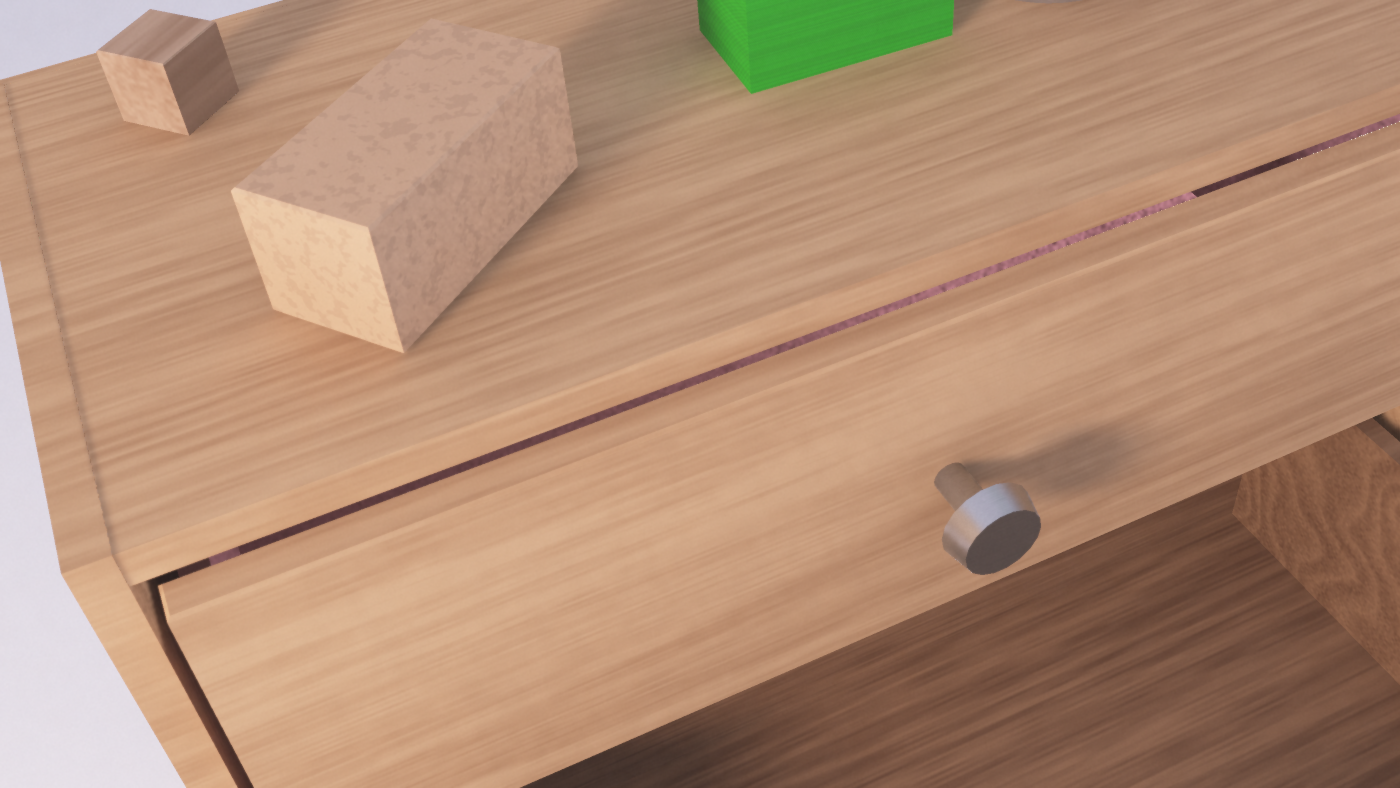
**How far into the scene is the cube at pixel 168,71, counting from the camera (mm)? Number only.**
435

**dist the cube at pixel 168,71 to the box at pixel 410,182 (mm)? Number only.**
122

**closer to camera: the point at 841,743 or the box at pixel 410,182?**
box at pixel 410,182

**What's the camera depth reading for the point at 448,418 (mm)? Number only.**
356

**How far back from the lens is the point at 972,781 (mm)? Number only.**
575

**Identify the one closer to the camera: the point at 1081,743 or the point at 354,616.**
point at 354,616

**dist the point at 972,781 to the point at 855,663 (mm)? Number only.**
64

